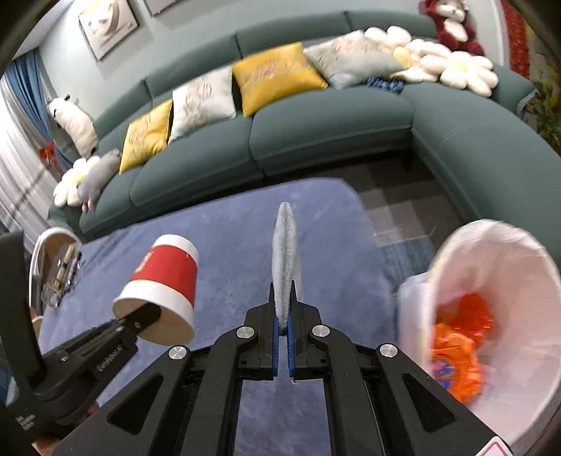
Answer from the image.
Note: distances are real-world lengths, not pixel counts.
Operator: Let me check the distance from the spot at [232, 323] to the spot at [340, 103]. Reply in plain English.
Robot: Straight-line distance, the spot at [232, 323] to the spot at [340, 103]: 86.8 cm.
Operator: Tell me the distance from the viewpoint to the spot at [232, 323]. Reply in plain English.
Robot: The camera's distance to the spot at [232, 323] comes out to 28.8 cm.
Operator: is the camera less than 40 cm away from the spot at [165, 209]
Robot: no
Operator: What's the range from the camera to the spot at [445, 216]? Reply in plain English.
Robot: From the lens, the spot at [445, 216] is about 75.6 cm away.
